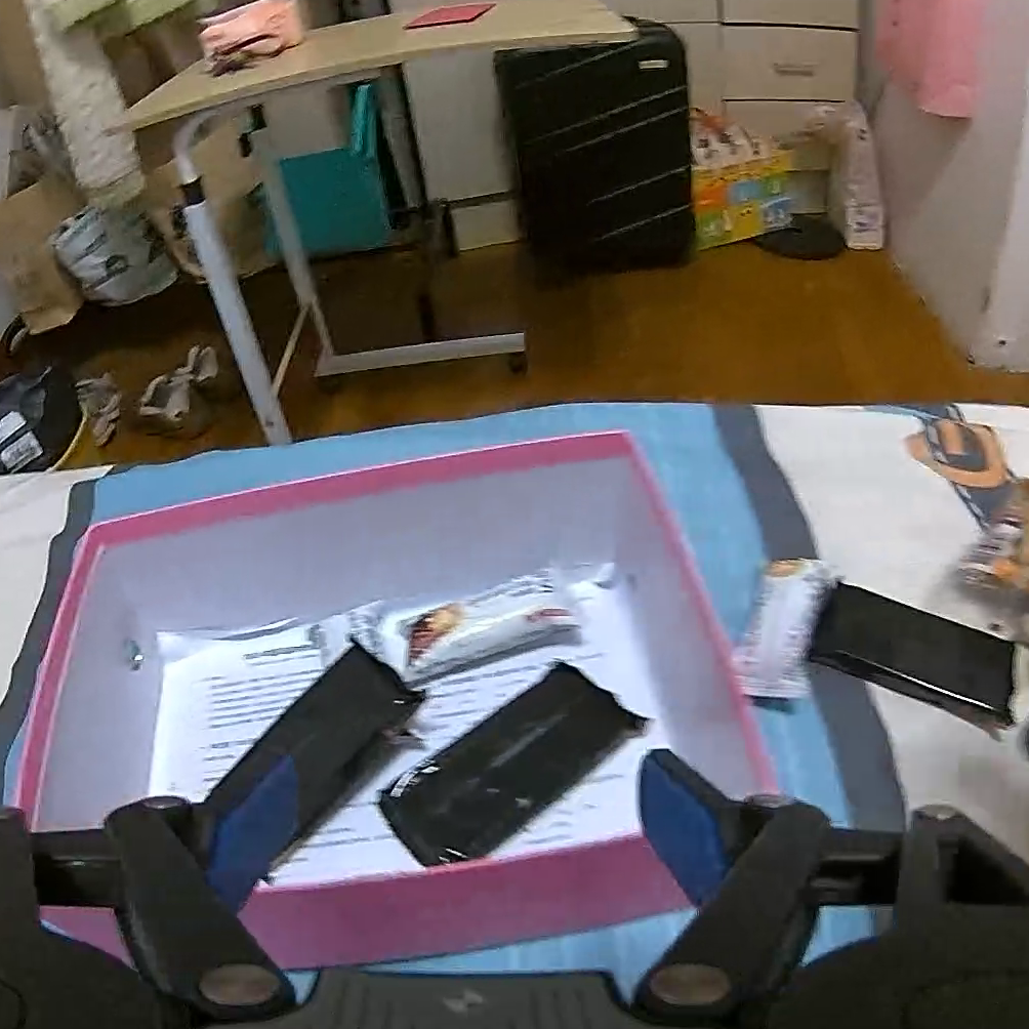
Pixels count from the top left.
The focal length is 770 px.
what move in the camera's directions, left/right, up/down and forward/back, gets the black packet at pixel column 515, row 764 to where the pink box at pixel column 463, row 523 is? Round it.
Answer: 3 centimetres left, 12 centimetres up, 4 centimetres forward
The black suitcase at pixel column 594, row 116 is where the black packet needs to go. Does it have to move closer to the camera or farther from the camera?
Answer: Farther
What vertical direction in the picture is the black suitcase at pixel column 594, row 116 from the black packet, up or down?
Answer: Up
